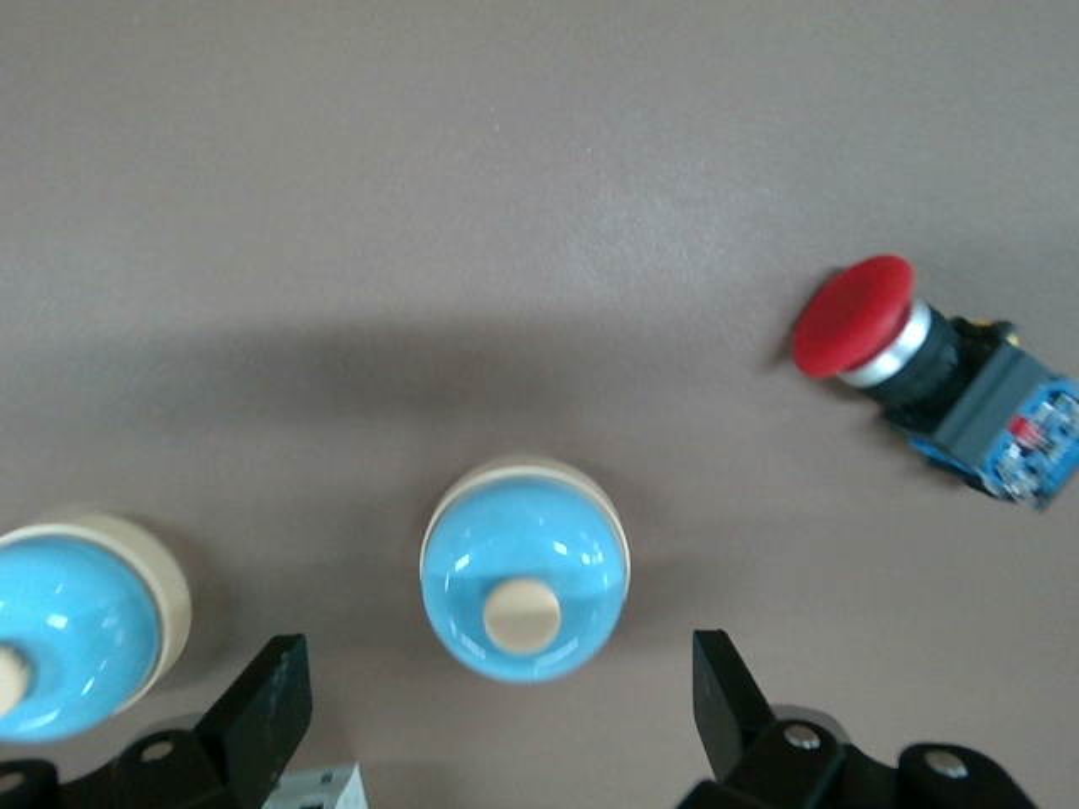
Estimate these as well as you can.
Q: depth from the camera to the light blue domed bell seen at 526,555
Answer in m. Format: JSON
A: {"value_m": 0.170}
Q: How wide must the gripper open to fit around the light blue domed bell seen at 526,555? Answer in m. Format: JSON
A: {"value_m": 0.057}
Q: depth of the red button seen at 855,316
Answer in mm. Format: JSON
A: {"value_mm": 165}
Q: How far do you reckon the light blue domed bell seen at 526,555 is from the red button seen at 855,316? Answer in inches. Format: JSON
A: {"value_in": 4.1}
